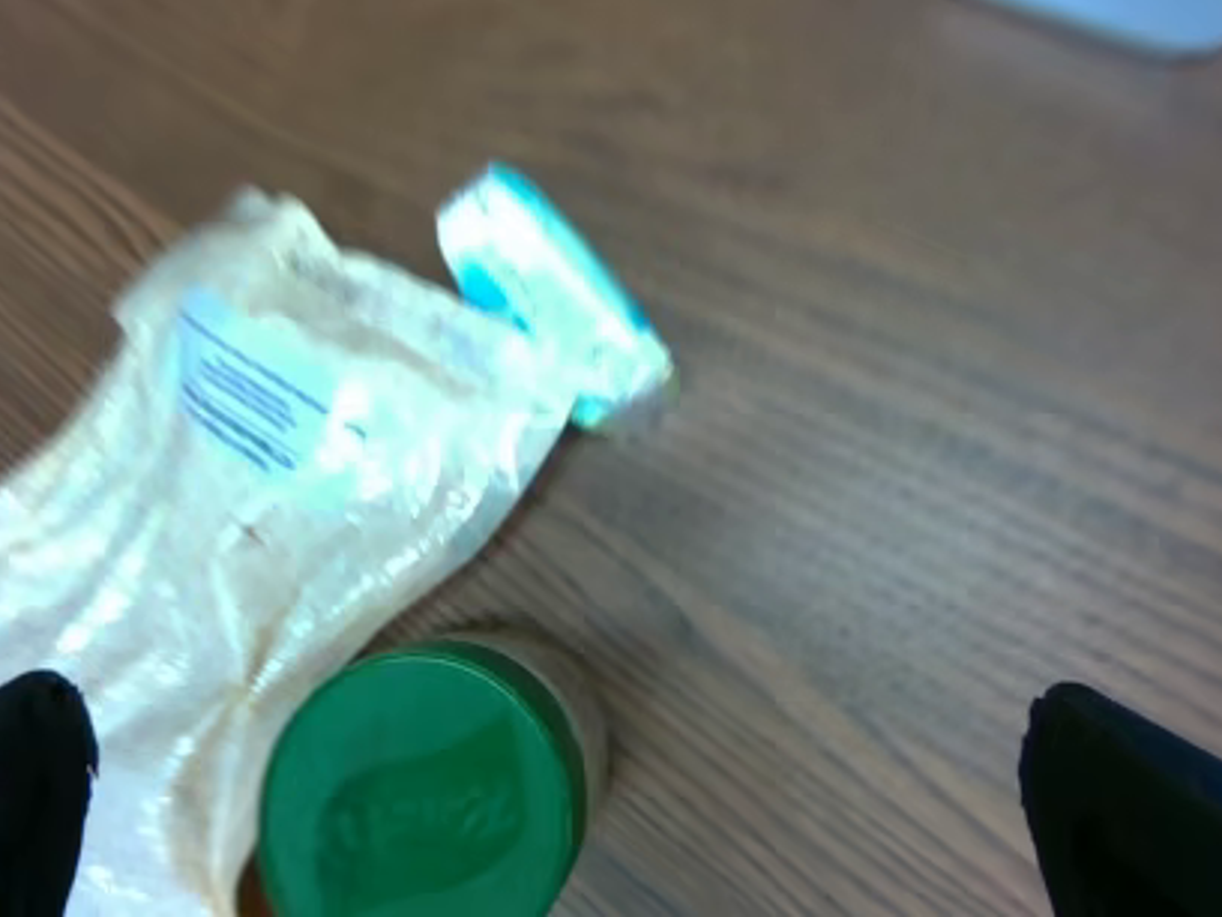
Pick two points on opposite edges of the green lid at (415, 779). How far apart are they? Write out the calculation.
Actual span ≈ 6.5 cm
Opposite edges: (268, 779), (585, 779)
Span in pixels = 585 − 268 = 317 px
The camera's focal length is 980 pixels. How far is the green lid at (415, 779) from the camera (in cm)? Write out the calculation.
Depth = focal length × actual span ÷ span in pixels = 980 × 6.5 ÷ 317 = 20.1 cm
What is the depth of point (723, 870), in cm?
26.2
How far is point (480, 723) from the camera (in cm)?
19.7
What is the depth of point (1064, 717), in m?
0.089
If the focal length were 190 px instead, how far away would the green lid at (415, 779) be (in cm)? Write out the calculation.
Depth = focal length × actual span ÷ span in pixels = 190 × 6.5 ÷ 317 = 3.9 cm
